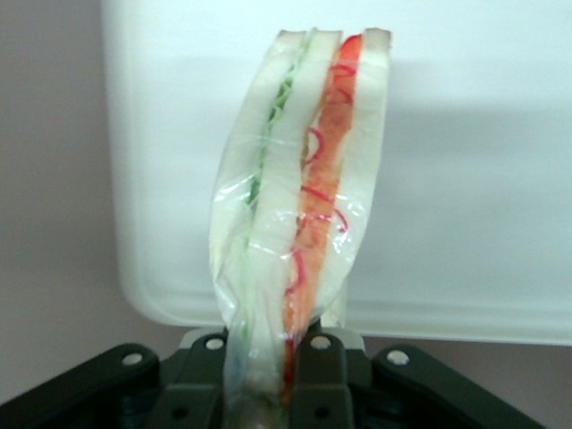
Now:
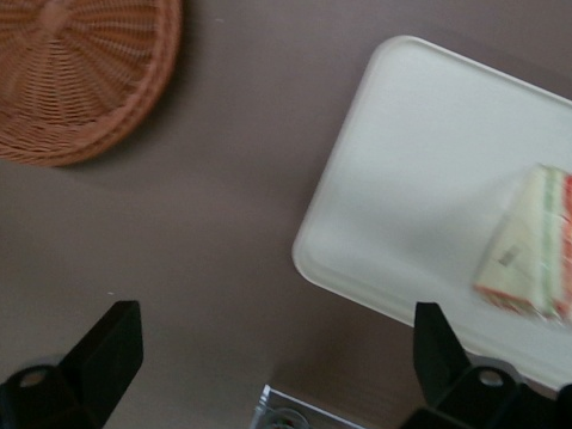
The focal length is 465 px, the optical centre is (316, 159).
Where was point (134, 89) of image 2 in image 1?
out of view
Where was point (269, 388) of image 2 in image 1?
out of view
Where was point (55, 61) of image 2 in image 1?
out of view
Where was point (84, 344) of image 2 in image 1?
on the gripper
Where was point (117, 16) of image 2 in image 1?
out of view
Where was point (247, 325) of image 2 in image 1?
hidden
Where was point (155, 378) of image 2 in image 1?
out of view
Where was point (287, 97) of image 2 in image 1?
[10, 64]
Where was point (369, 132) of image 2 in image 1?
[157, 71]
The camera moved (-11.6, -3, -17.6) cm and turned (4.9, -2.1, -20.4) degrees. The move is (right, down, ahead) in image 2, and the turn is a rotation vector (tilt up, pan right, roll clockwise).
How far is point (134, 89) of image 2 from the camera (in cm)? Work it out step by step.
In image 1: out of view, so can't triangulate
Depth by eye ≈ 46.6 cm
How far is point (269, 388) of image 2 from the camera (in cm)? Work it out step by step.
In image 1: out of view, so can't triangulate
Depth by eye ≈ 51.3 cm
